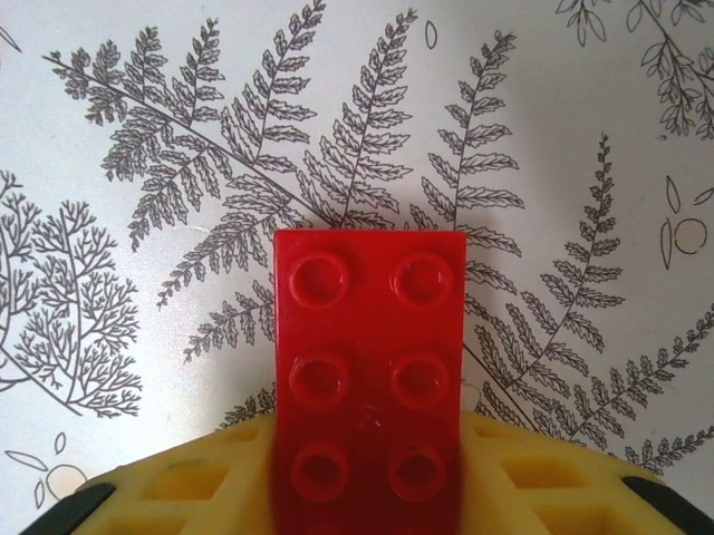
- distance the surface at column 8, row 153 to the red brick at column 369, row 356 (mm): 83
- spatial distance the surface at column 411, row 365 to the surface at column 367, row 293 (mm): 14
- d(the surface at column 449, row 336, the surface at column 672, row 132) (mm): 64
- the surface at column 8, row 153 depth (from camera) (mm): 86
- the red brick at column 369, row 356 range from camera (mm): 73
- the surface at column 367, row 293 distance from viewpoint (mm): 72
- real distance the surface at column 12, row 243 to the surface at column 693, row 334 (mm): 145
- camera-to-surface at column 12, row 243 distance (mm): 88
